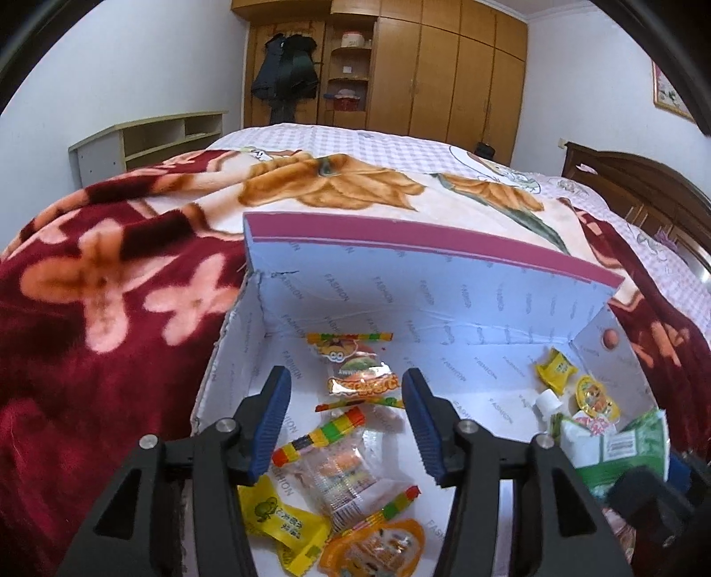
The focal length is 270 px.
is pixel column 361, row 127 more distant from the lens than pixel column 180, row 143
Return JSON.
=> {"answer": true}
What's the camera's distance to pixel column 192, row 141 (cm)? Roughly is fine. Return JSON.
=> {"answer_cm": 130}
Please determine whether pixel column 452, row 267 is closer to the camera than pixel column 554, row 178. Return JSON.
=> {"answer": true}
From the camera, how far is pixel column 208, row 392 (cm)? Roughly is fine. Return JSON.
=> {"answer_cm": 9}
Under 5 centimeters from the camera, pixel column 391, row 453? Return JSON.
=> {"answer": false}
